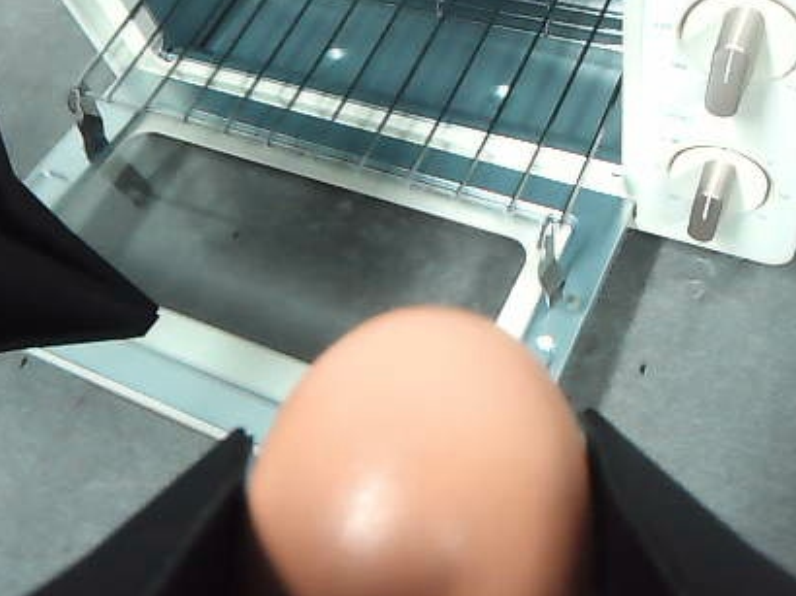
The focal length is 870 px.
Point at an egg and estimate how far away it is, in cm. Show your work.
Pixel: (418, 552)
Edge pixels: (249, 506), (589, 506)
Span in pixels = 589 - 249 = 340 px
Real span ~ 3.8 cm
Distance = focal length * real span / span in pixels = 870 * 3.8 / 340 = 9.7 cm
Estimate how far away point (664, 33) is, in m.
0.282
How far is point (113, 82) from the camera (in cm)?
53.6
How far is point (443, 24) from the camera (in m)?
0.493
